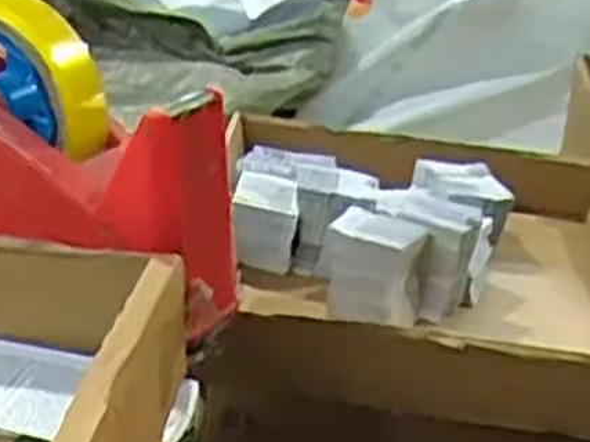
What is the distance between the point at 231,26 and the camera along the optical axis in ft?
5.058

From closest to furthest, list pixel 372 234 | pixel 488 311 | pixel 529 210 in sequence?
pixel 372 234 → pixel 488 311 → pixel 529 210

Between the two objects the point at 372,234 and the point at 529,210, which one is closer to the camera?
the point at 372,234

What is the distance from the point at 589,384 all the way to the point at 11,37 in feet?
1.311

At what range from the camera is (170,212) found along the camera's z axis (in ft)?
1.358

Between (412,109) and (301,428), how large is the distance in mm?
738

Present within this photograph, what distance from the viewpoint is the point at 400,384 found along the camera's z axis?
25.65 inches

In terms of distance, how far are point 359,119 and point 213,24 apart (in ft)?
0.900

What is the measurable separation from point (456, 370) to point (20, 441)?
335 millimetres

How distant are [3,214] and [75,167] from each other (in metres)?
0.047

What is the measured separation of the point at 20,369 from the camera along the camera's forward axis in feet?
1.335

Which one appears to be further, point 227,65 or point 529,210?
point 227,65

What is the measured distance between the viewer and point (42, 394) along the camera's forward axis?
1.288 ft

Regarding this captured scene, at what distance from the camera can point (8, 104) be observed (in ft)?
1.511

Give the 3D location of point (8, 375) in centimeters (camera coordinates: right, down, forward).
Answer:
(-11.2, 6.0, 40.3)

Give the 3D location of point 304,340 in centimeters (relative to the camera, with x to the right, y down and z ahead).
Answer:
(0.6, 7.4, 64.7)

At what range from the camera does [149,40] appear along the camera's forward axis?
4.583ft

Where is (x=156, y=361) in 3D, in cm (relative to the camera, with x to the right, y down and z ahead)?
(-5.0, 5.1, 37.5)

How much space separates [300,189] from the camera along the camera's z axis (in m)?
0.803

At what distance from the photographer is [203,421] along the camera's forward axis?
0.812m

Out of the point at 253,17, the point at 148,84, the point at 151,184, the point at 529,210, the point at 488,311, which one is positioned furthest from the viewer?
the point at 253,17

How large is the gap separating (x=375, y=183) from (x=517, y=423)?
0.828 ft

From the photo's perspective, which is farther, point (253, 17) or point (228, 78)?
point (253, 17)
